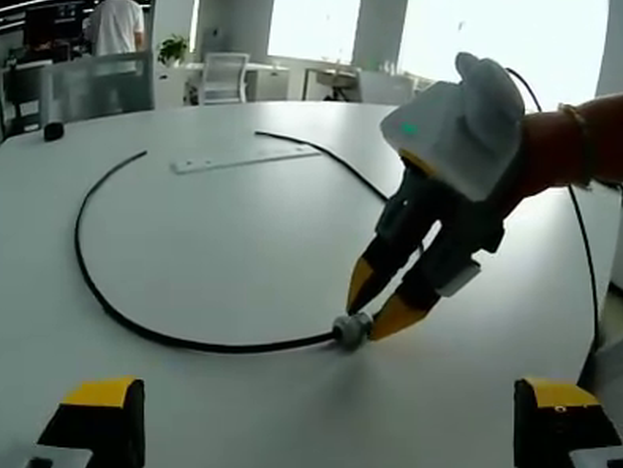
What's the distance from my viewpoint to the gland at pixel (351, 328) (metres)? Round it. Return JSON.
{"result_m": 0.24}

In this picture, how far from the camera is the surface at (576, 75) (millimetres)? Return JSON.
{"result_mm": 1610}

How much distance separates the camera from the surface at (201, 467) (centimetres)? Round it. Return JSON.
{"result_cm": 15}

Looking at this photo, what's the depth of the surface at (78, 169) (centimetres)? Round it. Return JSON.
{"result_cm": 49}

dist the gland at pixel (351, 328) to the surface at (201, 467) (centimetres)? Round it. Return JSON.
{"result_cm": 15}

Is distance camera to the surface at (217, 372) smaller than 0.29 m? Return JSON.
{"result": true}

